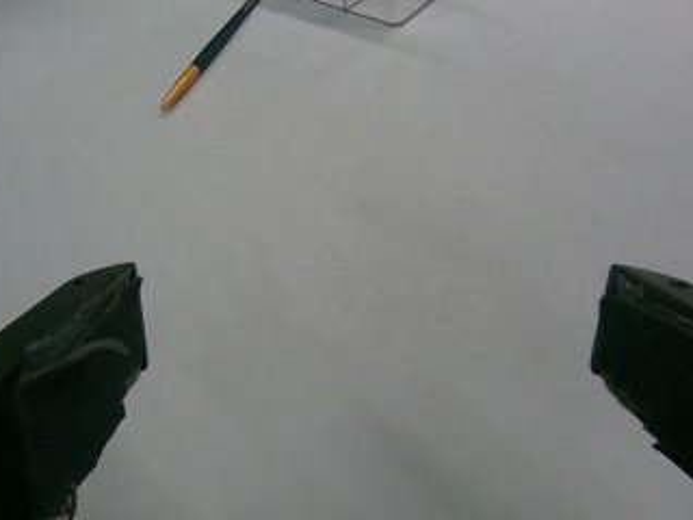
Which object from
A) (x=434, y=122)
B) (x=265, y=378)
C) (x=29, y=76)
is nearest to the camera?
(x=265, y=378)

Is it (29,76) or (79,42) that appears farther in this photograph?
(79,42)

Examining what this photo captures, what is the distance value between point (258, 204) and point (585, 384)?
0.15m

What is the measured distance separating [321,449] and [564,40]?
0.27 m

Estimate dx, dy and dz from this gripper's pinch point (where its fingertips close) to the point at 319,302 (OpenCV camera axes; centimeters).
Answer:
(-1.4, 1.1, 7.8)

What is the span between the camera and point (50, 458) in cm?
6.2

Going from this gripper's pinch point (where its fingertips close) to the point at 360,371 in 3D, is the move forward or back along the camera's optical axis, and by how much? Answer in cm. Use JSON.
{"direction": "forward", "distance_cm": 6.1}

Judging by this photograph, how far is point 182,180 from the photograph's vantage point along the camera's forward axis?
0.771 ft

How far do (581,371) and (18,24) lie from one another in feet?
1.41

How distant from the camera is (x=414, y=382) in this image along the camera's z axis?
17.0 centimetres

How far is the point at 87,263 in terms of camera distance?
20.8 cm

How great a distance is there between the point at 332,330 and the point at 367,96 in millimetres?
147

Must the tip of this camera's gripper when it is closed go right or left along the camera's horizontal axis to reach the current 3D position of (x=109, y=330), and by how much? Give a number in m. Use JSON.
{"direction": "left", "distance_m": 0.042}

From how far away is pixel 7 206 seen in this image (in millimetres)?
231

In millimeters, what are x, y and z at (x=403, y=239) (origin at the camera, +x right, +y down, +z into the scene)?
(25, -9, 207)

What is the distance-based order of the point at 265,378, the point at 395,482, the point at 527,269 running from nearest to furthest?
the point at 395,482 < the point at 265,378 < the point at 527,269

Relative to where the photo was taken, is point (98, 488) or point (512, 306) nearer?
point (98, 488)

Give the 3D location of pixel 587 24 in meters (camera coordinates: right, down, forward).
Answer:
(0.148, -0.144, 0.295)

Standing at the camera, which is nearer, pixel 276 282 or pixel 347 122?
pixel 276 282

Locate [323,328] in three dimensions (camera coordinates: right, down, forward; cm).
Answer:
(-0.9, 2.7, 18.4)

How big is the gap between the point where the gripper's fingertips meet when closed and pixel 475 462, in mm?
82

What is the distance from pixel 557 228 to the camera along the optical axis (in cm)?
20.6

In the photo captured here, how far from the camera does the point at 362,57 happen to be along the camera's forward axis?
0.29 meters

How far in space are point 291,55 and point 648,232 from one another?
8.68 inches

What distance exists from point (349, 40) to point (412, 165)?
12.1cm

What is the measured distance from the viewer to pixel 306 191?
0.742 ft

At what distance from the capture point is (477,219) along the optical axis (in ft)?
0.69
